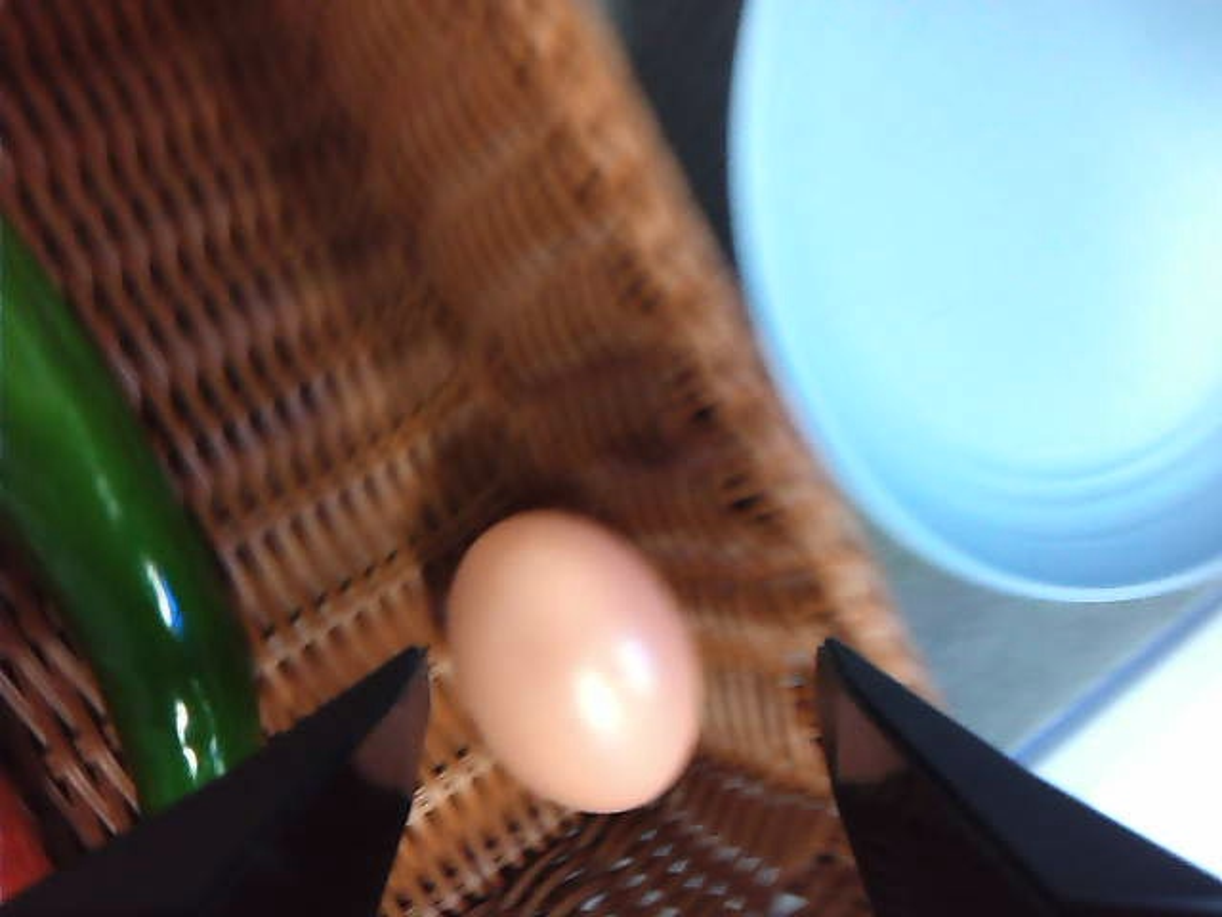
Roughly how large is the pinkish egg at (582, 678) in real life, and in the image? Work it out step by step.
Actual span ≈ 5.8 cm
Endpoints: (504, 522), (644, 803)
Span in the image = √((644 − 504)² + (803 − 522)²) = 314 px
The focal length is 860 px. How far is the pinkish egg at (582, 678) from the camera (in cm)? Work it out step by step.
Depth = focal length × actual span / span in the image = 860 × 5.8 / 314 = 15.9 cm
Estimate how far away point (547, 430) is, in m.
0.179
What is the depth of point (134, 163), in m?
0.164
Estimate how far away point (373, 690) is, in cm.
11.0
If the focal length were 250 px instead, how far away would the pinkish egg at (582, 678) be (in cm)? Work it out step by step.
Depth = focal length × actual span / span in the image = 250 × 5.8 / 314 = 4.6 cm
